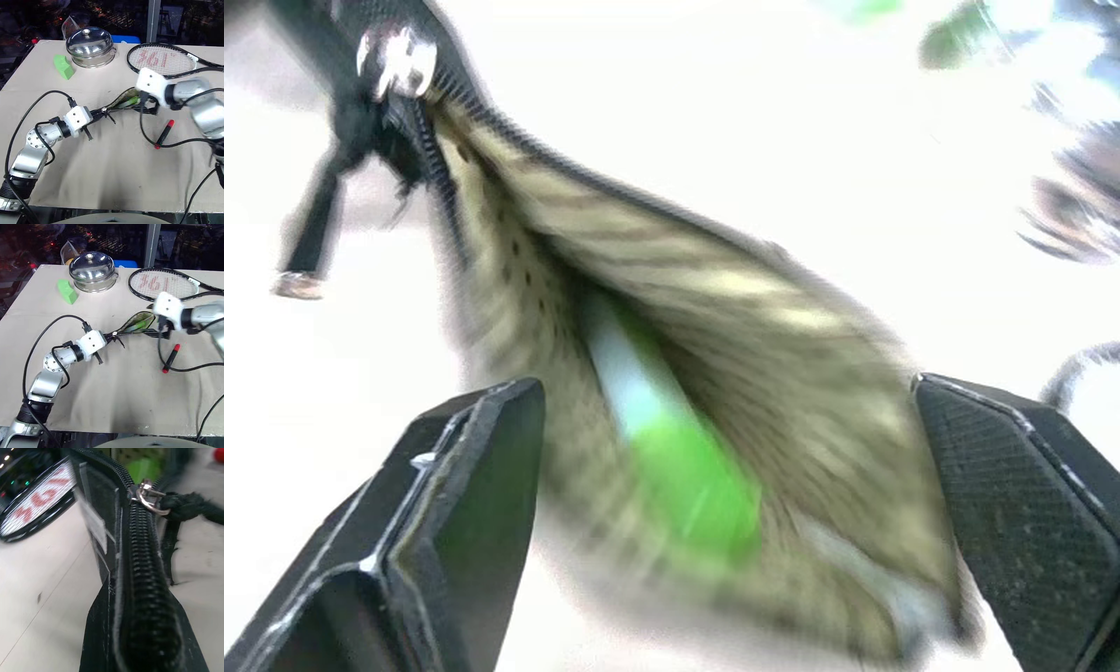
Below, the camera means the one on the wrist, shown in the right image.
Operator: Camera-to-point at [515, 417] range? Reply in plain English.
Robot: The depth at the point at [515, 417] is 0.082 m.
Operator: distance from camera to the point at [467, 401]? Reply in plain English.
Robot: In this image, the depth of the point at [467, 401] is roughly 0.080 m.
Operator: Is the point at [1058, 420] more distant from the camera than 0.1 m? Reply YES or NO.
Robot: NO
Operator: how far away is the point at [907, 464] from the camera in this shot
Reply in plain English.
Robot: The point at [907, 464] appears at a camera distance of 0.105 m.
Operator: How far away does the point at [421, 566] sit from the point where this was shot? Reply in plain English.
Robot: The point at [421, 566] sits 0.056 m from the camera.
